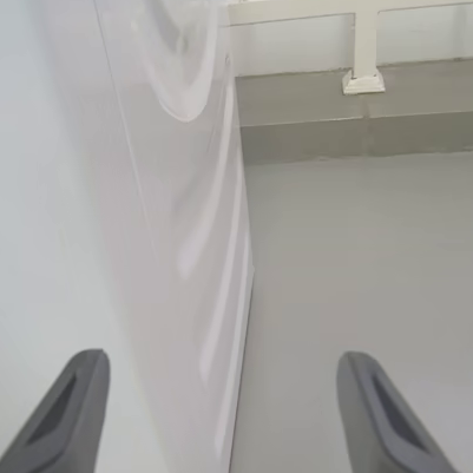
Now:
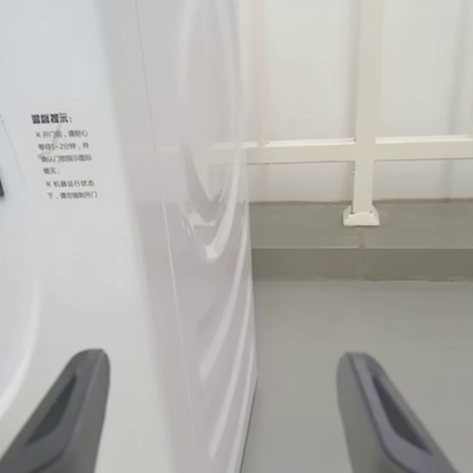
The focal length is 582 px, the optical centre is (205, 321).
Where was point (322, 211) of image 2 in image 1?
[319, 80]
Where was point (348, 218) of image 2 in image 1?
[349, 85]
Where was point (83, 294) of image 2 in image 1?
out of view
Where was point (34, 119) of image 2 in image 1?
out of view
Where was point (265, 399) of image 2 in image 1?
[264, 298]
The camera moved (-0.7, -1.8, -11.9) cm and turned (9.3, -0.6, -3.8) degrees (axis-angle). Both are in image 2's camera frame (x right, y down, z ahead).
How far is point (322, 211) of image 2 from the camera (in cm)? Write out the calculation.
Same point in image 1: (319, 80)
Lens distortion: small
Corrected for the turn = (319, 80) rotated by (-9.3, 0.6, 3.8) degrees = (331, 192)
Shift in y = 192 - 211 = -19 px
Pixels from centre = 192 - 321 = -129 px
Depth = (focal length * move down - pixels from centre * move ahead) / shift = (582 * (-1.8) - (-129) * (-11.9)) / (-19) = (-1047.6 - 1535.1) / (-19) = -2582.7 / (-19) = 135.9 cm
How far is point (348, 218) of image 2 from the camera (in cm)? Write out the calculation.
Same point in image 1: (349, 85)
Lens distortion: small
Corrected for the turn = (349, 85) rotated by (-9.3, 0.6, 3.8) degrees = (360, 198)
Shift in y = 198 - 218 = -20 px
Pixels from centre = 198 - 321 = -123 px
Depth = (focal length * move down - pixels from centre * move ahead) / shift = (582 * (-1.8) - (-123) * (-11.9)) / (-20) = (-1047.6 - 1463.7) / (-20) = -2511.3 / (-20) = 125.6 cm
